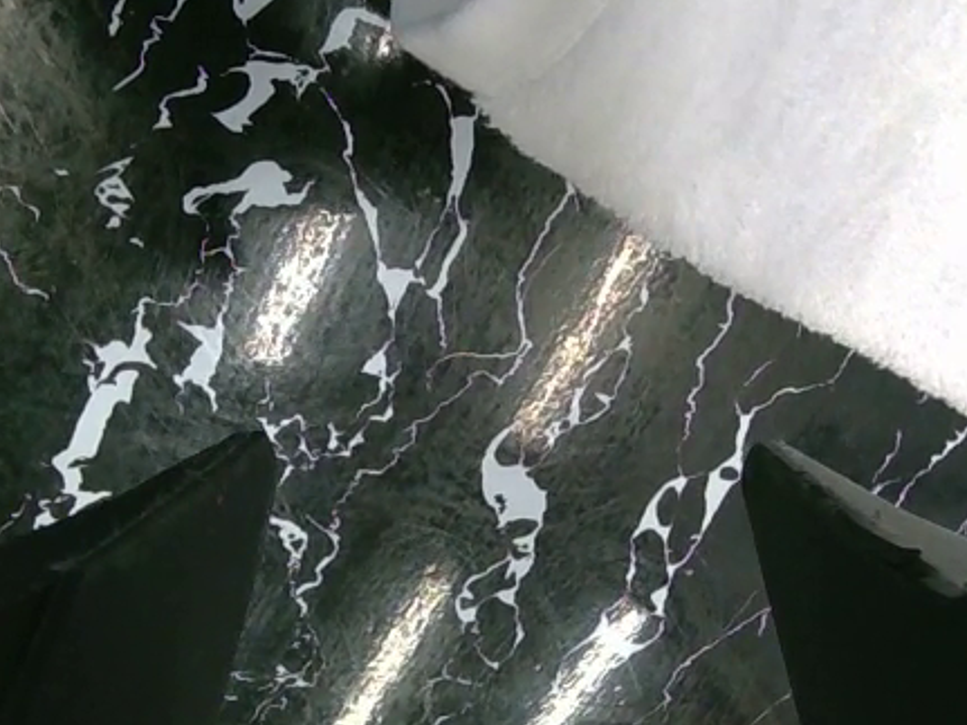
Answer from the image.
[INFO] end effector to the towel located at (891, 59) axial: 0.075 m
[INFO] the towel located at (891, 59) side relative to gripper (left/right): Right
